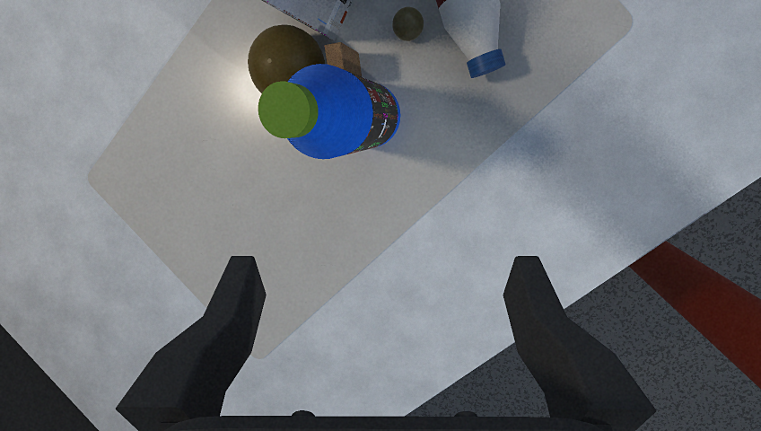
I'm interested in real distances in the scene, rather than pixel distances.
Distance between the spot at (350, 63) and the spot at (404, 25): 0.056 metres
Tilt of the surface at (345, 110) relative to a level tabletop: 65°
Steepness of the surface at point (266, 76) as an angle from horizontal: 23°
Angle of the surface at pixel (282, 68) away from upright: 69°
